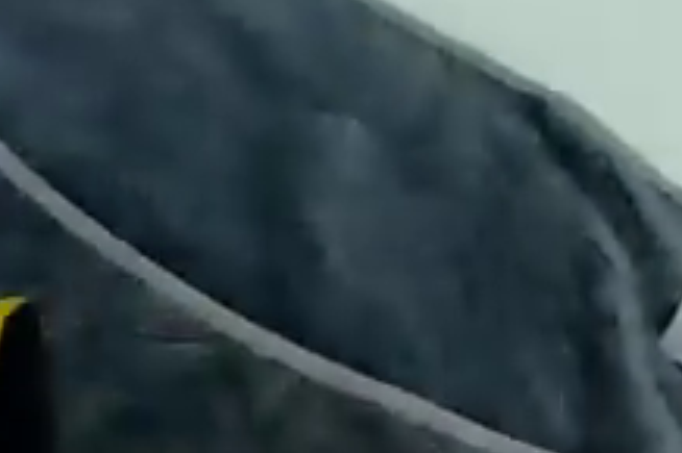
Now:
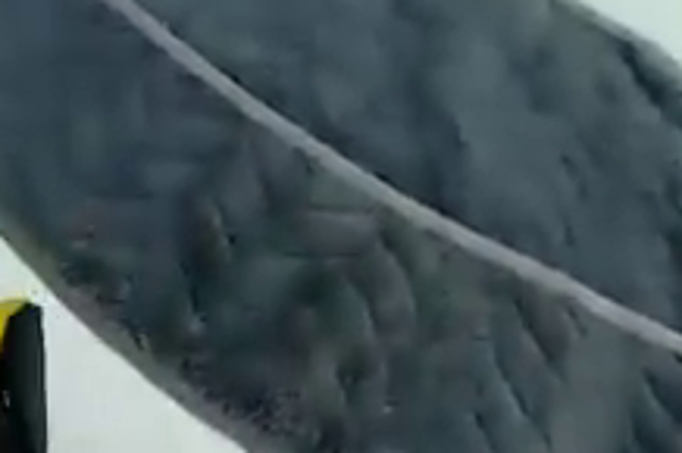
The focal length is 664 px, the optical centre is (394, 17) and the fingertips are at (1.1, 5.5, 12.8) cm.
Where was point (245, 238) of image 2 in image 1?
[64, 370]
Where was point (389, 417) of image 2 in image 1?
out of view
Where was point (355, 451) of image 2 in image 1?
out of view
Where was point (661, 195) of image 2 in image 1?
[568, 283]
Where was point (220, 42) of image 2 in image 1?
[47, 138]
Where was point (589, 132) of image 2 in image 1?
[480, 214]
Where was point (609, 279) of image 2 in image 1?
[491, 399]
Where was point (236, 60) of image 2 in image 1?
[61, 160]
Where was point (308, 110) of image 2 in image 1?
[136, 218]
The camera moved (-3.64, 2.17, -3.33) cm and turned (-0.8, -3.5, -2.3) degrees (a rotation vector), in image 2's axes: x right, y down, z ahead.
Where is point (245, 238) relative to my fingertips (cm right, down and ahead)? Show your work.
In image 1: (64, 370)
Lens distortion: too large to triangulate
Depth ≈ 16.8 cm
Right of the camera ≈ -4.0 cm
Down from the camera ≈ 5.9 cm
From the fingertips = (right, down, depth) − fingertips = (-4.0, 5.9, 16.8) − (1.1, 5.5, 12.8) = (-5.1, 0.4, 4.0) cm
Is that point where the fingertips would close? no
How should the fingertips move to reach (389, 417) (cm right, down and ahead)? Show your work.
In image 1: out of view, so can't triangulate
Depth ≈ 14.3 cm
Right of the camera ≈ -0.1 cm
Down from the camera ≈ 9.9 cm
From the fingertips = (right, down, depth) − fingertips = (-0.1, 9.9, 14.3) − (1.1, 5.5, 12.8) = (-1.2, 4.4, 1.5) cm
Is that point where the fingertips would close? no
